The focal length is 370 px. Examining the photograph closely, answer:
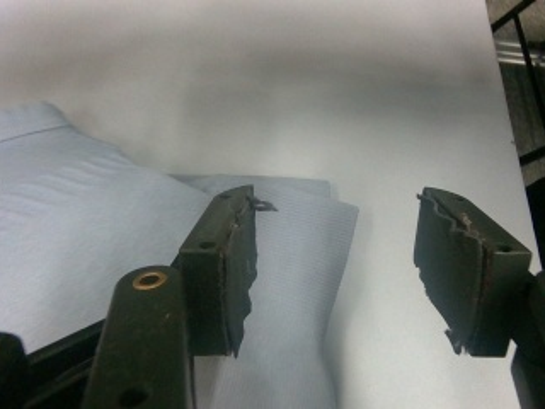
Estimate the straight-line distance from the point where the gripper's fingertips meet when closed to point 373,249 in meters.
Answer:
0.064

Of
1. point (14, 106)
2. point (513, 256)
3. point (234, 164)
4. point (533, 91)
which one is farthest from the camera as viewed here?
point (533, 91)

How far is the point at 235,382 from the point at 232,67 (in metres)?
0.173

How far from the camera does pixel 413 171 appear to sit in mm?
185

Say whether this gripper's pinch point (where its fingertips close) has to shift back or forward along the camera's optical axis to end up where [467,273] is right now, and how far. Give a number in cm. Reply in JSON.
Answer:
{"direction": "back", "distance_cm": 3.5}

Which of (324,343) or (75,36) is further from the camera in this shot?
(75,36)

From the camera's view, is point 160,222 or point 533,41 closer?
point 160,222

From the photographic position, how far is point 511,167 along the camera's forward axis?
0.181 meters

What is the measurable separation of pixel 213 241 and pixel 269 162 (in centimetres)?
11.9

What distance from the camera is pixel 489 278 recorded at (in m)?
0.070

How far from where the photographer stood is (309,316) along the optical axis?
153 mm

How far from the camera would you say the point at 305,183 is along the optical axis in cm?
18.3

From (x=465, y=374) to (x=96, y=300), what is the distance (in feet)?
0.499

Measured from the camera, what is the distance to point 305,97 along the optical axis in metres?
0.211

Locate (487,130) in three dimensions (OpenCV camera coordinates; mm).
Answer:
(118, -41, 192)

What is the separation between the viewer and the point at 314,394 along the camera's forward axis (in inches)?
5.50

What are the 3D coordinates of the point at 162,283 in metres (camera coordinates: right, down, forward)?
(-0.020, 0.015, 0.070)

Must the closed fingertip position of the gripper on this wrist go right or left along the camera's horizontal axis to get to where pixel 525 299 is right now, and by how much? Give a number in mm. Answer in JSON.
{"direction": "right", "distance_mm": 31}

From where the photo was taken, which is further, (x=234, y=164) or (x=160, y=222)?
(x=234, y=164)

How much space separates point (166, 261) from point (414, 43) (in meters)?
0.194

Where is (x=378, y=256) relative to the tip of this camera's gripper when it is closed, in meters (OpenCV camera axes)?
(0.030, 0.016, 0.054)

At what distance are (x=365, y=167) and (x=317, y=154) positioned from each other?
0.026 m

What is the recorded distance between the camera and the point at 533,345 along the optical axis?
6.4 cm

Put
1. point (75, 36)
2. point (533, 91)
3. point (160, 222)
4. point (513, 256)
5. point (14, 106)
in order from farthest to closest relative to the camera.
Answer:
point (533, 91), point (75, 36), point (14, 106), point (160, 222), point (513, 256)

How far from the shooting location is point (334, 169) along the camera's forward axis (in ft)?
0.619

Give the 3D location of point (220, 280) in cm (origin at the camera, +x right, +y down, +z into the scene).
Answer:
(-1.0, 1.5, 7.5)

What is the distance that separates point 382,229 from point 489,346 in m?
0.099
